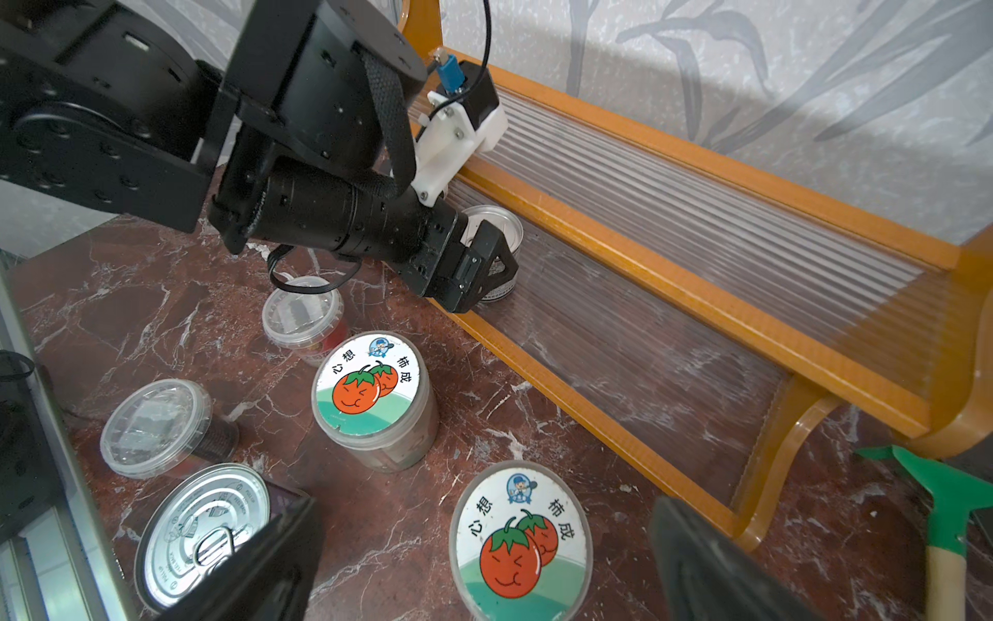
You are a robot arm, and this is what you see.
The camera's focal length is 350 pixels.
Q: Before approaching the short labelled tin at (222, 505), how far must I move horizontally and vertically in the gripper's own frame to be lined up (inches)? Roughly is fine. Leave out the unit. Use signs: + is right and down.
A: (-7, 4)
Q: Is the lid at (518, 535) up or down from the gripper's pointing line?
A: down
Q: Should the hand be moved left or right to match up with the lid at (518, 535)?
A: right
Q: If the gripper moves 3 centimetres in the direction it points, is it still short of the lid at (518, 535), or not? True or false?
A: True.
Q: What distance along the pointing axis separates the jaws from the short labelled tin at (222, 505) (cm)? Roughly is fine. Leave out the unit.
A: 8
